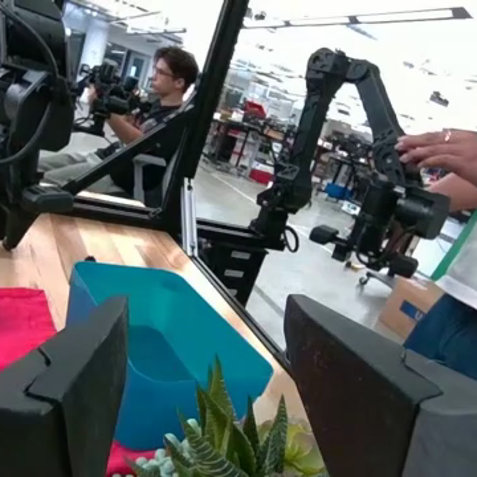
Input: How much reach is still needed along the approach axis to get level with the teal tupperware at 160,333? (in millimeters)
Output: approximately 324 millimeters
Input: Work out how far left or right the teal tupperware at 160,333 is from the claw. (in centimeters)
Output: left by 2.8 centimeters
